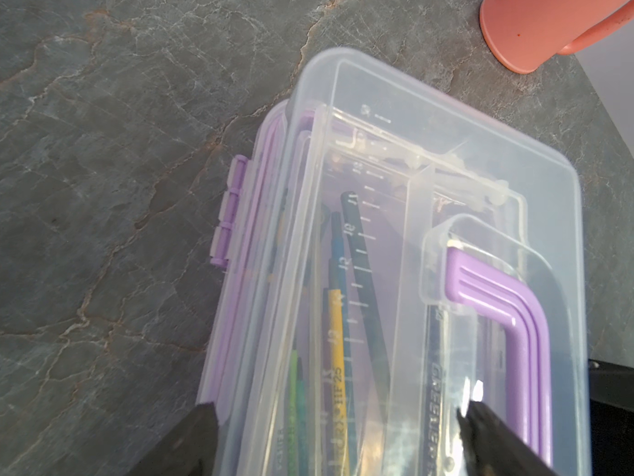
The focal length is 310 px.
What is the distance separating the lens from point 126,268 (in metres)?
0.185

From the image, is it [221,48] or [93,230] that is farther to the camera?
[221,48]

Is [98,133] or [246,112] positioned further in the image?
[246,112]

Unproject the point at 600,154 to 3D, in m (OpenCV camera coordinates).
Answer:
(0.359, -0.099, 0.371)

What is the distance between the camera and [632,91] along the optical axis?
14.81 inches

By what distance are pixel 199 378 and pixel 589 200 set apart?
0.441 meters

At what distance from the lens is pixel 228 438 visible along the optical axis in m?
0.102

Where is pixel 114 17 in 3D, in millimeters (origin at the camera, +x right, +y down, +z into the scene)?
(-132, -134, 210)

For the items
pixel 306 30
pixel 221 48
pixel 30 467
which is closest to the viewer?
pixel 30 467

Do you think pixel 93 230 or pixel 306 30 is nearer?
pixel 93 230

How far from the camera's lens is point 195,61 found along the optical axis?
222mm

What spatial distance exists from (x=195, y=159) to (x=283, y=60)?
104mm

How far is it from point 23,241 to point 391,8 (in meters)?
0.330

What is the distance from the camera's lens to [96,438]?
0.542 feet

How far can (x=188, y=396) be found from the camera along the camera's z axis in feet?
0.596

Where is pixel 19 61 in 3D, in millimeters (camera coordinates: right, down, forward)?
(-172, -95, 189)

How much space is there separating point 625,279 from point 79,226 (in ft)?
1.733

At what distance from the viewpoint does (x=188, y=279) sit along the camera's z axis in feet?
0.635

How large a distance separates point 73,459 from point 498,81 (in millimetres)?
450

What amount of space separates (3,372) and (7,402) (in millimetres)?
14

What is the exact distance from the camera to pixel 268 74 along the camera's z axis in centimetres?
23.8

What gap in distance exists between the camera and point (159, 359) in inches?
7.12

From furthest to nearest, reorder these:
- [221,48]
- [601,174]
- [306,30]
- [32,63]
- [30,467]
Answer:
1. [601,174]
2. [306,30]
3. [221,48]
4. [32,63]
5. [30,467]
